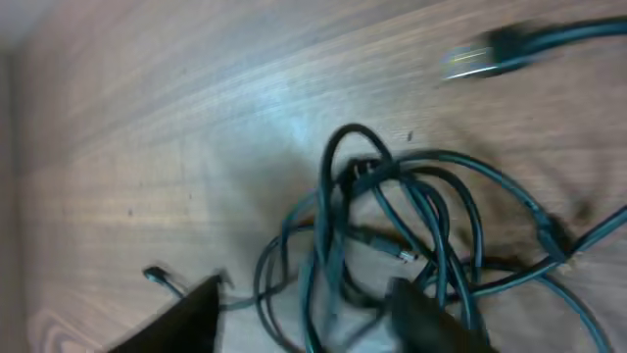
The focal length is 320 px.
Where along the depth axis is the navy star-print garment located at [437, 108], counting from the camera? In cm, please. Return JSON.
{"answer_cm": null}
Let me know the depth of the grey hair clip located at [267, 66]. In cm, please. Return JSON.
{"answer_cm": null}
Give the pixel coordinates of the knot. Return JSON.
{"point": [393, 216]}
